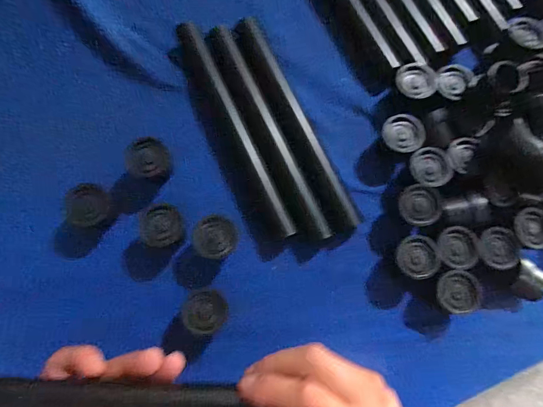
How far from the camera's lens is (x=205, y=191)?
307 millimetres

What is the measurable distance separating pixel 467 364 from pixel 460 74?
26.0 centimetres

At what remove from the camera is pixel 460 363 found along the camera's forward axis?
0.30m

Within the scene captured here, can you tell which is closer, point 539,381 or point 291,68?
point 291,68

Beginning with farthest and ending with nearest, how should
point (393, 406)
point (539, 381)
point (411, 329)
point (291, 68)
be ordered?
point (539, 381)
point (291, 68)
point (411, 329)
point (393, 406)

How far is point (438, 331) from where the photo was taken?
11.90 inches

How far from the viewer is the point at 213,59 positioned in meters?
0.32

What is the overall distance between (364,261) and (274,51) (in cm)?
21.5

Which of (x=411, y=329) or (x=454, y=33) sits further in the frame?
(x=454, y=33)

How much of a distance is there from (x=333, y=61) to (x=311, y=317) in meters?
0.24

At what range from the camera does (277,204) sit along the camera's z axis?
29.9 centimetres

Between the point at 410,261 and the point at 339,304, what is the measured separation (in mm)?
71

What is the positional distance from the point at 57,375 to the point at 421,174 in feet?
1.03

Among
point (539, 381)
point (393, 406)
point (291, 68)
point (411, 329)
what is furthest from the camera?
point (539, 381)

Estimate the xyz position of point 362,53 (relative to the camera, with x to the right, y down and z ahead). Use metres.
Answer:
(0.090, -0.149, 0.341)

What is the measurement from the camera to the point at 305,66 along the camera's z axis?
335mm

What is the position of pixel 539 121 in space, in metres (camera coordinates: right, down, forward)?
(0.228, -0.069, 0.293)

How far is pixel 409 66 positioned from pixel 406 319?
0.758 ft

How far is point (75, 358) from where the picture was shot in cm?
22.8

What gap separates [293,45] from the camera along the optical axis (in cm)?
33.5

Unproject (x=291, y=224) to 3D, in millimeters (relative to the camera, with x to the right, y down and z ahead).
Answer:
(17, 18, 293)

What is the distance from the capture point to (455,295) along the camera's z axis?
28.2cm

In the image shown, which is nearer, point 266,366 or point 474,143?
point 266,366
